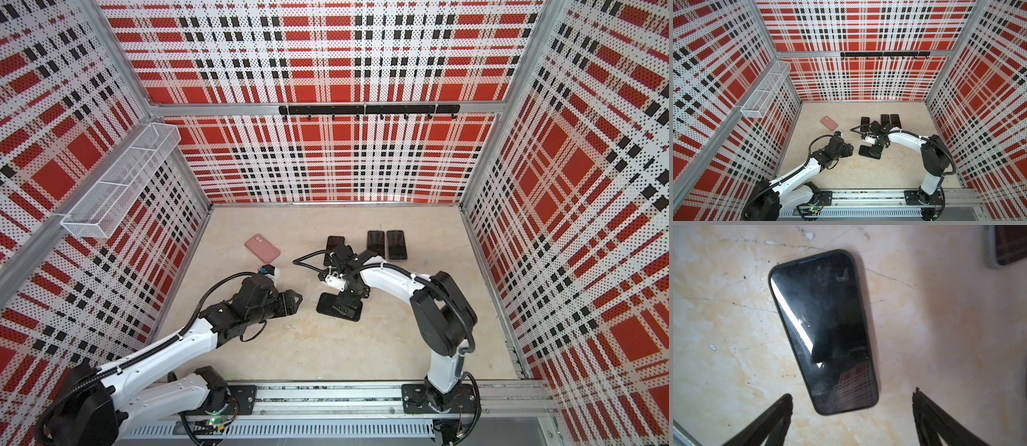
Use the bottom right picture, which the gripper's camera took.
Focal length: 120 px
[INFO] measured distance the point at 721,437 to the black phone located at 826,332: 196 millimetres
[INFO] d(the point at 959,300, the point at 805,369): 164 millimetres
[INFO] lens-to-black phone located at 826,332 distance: 118 millimetres
